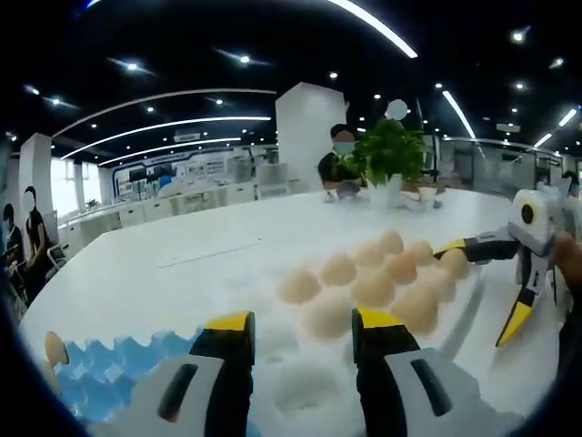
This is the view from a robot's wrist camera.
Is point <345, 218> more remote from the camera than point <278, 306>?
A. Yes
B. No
A. Yes
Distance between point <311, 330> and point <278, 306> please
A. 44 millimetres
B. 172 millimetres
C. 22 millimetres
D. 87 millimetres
A. 44 millimetres
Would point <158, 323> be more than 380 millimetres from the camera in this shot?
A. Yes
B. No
B. No
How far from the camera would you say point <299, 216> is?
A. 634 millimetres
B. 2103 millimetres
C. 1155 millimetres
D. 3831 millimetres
A. 634 millimetres
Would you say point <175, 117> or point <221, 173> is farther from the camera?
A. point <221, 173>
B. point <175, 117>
A. point <221, 173>
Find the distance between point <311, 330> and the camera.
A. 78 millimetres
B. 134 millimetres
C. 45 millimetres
B. 134 millimetres
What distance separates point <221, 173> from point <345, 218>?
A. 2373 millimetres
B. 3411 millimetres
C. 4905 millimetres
C. 4905 millimetres
